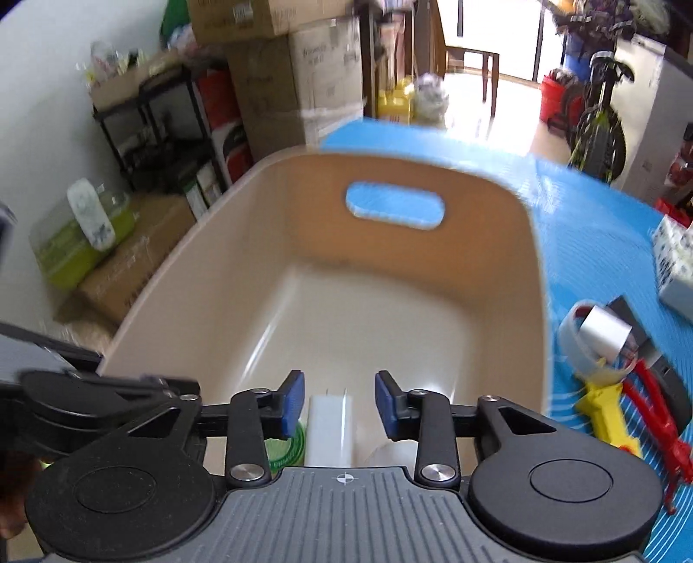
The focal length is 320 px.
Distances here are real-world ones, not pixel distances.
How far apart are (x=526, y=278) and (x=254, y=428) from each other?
169 millimetres

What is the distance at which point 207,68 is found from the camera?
2.457ft

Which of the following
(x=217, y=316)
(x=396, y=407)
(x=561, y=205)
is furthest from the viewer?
(x=561, y=205)

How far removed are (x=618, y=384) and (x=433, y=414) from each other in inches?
9.49

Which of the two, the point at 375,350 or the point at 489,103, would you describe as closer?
the point at 375,350

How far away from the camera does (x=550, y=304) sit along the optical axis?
0.274 meters

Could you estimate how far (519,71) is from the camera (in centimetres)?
205.2

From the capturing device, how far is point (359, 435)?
0.221 metres

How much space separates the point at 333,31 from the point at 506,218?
3.037 ft

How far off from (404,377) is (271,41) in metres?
0.870

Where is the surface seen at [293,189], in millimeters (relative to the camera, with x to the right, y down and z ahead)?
(-43, -96, 255)

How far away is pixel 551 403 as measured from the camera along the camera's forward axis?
0.220m

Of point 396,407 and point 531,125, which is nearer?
point 396,407

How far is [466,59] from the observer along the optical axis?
68.26 inches

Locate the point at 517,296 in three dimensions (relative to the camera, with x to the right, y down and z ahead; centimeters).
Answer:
(10.6, -0.5, 18.1)

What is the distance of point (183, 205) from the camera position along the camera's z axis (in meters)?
0.834

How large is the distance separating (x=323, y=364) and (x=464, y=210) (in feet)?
0.540

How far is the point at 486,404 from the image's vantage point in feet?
0.274

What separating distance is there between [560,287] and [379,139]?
35.8 centimetres

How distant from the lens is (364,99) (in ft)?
3.460

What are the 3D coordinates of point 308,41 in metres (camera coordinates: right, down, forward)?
(-0.102, -0.710, 0.655)

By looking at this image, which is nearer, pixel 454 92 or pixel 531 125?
pixel 531 125

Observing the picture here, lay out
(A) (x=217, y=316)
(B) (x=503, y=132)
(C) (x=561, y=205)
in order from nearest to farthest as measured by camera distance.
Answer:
(A) (x=217, y=316) → (C) (x=561, y=205) → (B) (x=503, y=132)
